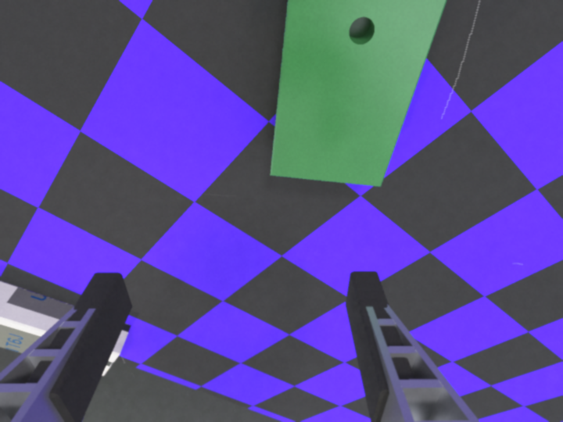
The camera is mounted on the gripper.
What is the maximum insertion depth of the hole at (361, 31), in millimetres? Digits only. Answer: 7
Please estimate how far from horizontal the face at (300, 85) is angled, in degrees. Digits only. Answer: 0
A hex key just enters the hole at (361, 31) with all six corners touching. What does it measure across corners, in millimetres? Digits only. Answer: 7
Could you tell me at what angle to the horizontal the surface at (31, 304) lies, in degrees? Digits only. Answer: 90
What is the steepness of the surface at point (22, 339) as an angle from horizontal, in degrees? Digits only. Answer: 0
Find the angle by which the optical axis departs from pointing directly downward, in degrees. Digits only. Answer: 40
